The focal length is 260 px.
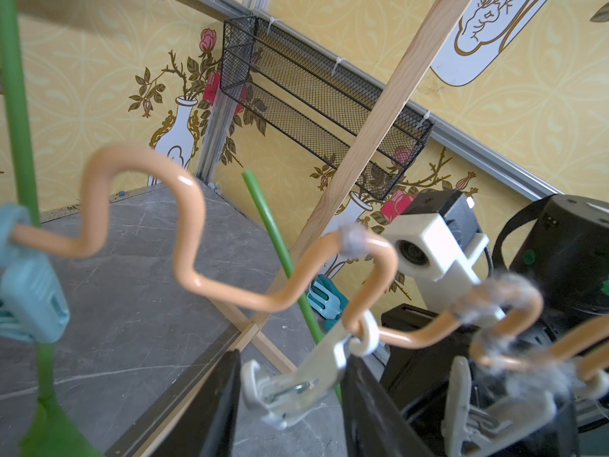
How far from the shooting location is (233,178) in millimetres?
743

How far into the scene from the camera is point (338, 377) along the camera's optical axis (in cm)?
8.7

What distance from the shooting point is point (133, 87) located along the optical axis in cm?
44.3

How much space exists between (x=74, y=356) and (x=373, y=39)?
0.695 meters

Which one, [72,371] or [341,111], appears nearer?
[72,371]

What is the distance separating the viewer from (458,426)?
0.131 metres

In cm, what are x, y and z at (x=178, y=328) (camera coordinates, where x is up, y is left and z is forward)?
(-14.8, 20.1, 39.6)

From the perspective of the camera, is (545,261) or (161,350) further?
(161,350)

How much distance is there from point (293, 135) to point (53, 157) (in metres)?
0.471

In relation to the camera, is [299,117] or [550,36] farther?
[299,117]

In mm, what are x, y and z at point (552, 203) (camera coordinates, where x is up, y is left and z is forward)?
(16, -170, 189)

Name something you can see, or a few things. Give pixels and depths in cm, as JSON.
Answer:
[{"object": "white plastic clip", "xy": [294, 380], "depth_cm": 9.0}]

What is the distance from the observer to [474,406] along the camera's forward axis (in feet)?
0.461

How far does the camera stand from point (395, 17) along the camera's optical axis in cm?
49.2

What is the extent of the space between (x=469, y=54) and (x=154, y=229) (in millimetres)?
673

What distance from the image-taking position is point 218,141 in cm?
70.2

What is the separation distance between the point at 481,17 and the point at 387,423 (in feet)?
2.007

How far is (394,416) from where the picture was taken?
6.8 cm
